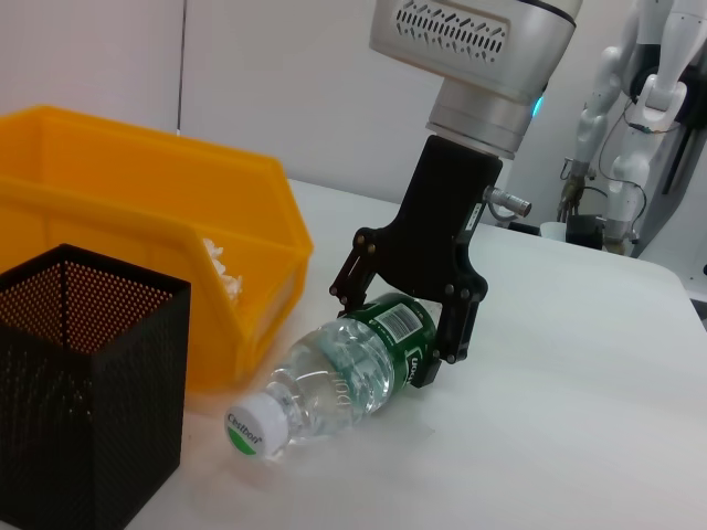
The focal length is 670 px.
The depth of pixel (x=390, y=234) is 40 cm.
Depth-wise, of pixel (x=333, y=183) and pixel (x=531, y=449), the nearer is pixel (x=531, y=449).
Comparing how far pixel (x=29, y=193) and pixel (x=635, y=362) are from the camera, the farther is pixel (x=635, y=362).
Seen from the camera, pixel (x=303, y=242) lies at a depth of 48 cm.
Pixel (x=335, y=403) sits 35 cm from the camera.
